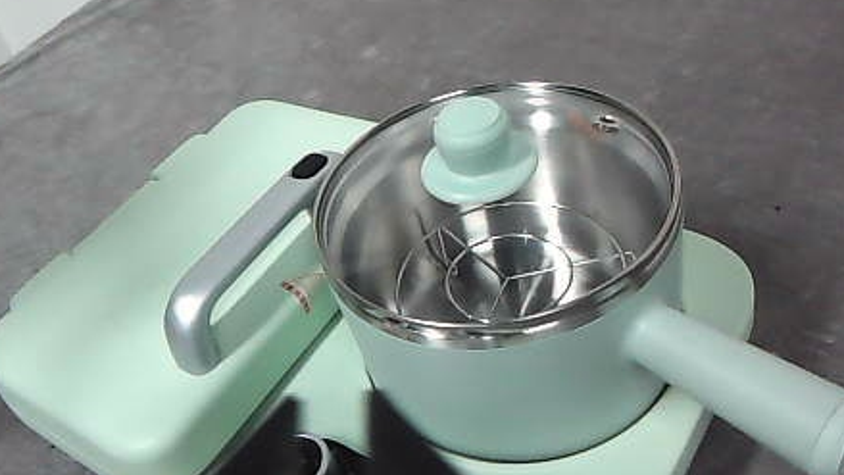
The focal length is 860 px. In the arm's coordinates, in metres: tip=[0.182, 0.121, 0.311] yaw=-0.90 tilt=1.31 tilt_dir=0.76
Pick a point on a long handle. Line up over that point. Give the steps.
Long handle: pixel (746, 381)
Spot straight below the gripper: below the image
Offset right in the image ~ 0.099 m
Offset up in the image ~ 0.130 m
Image right, in the arm's axes = (cos(yaw), sin(yaw)) = (cos(-0.90), sin(-0.90)) = (0.622, -0.783)
Image up, in the arm's axes = (-sin(yaw), cos(yaw)) = (0.783, 0.622)
Move = offset right * image right + offset up * image up = 0.099 * (0.622, -0.783) + 0.130 * (0.783, 0.622) = (0.163, 0.003) m
New position = tip + move = (0.182, 0.121) + (0.163, 0.003) = (0.345, 0.124) m
Distance to move = sqrt(0.163**2 + 0.003**2) = 0.163 m
Lined up to begin with (within 0.02 m)? 0.163 >= 0.02, so no
